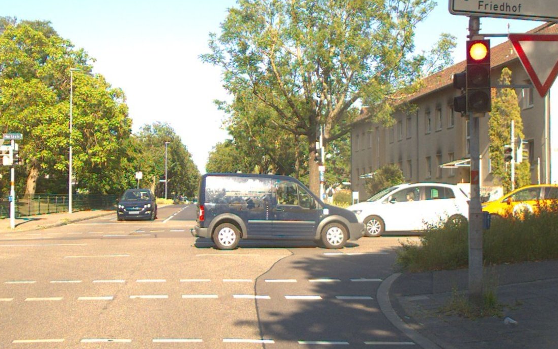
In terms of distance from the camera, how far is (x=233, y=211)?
786 inches

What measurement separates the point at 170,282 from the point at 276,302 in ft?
8.80

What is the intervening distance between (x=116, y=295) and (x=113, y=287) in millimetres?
1026

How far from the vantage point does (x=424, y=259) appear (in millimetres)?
14484

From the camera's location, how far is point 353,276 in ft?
45.5

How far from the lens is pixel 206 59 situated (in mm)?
38910

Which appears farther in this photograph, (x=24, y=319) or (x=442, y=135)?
(x=442, y=135)

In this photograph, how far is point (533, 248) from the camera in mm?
14519

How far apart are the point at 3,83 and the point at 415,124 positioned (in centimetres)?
2979

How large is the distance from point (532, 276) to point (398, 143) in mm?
48203

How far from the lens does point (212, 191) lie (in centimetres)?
1993

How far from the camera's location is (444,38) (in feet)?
126

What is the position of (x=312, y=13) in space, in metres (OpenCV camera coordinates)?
(1.39, -6.39, 34.48)

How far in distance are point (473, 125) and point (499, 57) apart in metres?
3.72

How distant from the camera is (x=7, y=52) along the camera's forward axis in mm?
52893

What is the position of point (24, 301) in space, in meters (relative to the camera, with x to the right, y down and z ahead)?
(-3.41, 1.62, 10.81)

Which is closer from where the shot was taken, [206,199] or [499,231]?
[499,231]

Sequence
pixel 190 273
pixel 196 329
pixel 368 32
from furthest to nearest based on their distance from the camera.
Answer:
1. pixel 368 32
2. pixel 190 273
3. pixel 196 329

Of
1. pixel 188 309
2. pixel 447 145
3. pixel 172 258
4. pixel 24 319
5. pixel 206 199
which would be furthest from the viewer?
pixel 447 145

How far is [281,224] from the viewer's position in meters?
20.1

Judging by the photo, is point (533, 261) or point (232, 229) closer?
point (533, 261)

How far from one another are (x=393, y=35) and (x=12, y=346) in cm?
3636

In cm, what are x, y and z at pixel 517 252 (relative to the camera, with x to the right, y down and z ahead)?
(410, 129, 1443)
